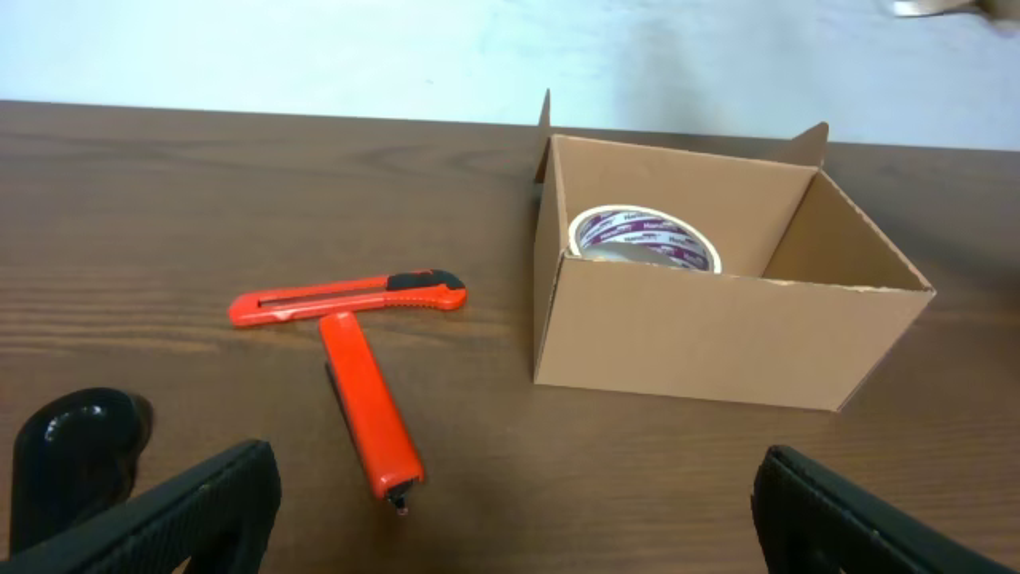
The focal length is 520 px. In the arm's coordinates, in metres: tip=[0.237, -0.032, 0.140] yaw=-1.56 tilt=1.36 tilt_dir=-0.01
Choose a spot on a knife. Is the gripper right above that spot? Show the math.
Knife: at (346, 298)
Going straight down, the gripper lands: below the image
Gap right in the image: about -0.095 m
Gap up in the image: about 0.207 m
Image right, in the arm's axes = (cos(yaw), sin(yaw)) = (cos(-1.56), sin(-1.56)) = (0.011, -1.000)
Image up, in the arm's axes = (-sin(yaw), cos(yaw)) = (1.000, 0.011)
Move = gap right * image right + gap up * image up = -0.095 * (0.011, -1.000) + 0.207 * (1.000, 0.011) = (0.206, 0.097) m
Goal = tip + move = (0.237, -0.032) + (0.206, 0.097) = (0.443, 0.065) m
Distance to move = sqrt(0.206^2 + 0.097^2) = 0.228 m
Lined up (within 0.02 m)? 0.228 >= 0.02, so no
